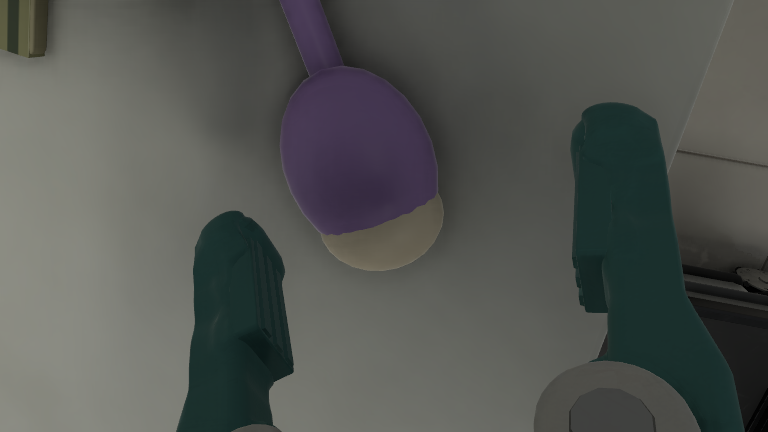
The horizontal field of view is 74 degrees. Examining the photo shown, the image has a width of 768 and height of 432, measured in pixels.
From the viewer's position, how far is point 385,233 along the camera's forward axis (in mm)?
148

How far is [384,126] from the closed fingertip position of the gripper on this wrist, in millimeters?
26

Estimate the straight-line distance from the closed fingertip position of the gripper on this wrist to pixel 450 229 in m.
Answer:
0.055

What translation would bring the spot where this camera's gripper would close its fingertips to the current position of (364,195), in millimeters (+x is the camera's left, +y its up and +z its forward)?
(12, 1, 20)

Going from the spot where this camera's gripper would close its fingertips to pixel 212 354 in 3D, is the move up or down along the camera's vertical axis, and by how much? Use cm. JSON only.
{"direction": "down", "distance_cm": 3.0}

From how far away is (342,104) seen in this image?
0.138 m

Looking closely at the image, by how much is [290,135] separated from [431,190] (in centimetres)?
4.3

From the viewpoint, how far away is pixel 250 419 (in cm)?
8.4

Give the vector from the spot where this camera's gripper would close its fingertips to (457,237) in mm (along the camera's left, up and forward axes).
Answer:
(-18, -12, 53)

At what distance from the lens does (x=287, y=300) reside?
0.192 metres

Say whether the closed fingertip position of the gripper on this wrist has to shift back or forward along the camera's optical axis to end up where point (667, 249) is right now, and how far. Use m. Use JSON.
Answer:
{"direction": "back", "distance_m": 0.045}

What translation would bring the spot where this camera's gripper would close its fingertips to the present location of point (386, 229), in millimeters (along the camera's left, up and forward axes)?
(6, -9, 25)

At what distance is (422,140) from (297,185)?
0.038 meters

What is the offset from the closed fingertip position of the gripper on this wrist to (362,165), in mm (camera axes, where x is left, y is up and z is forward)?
(13, 9, 17)

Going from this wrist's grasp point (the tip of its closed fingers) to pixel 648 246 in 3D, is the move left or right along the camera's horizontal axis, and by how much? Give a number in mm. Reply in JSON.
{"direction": "right", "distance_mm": 34}

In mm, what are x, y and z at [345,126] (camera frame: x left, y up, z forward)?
(10, 24, 138)

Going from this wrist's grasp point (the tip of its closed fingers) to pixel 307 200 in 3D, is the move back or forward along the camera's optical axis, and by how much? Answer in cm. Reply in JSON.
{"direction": "forward", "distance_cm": 2.6}

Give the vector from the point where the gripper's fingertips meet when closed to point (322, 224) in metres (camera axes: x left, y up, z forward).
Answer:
(0.025, -0.007, 0.030)

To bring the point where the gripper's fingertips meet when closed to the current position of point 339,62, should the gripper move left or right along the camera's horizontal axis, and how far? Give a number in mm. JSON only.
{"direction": "left", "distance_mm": 20}

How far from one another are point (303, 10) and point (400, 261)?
7.7cm
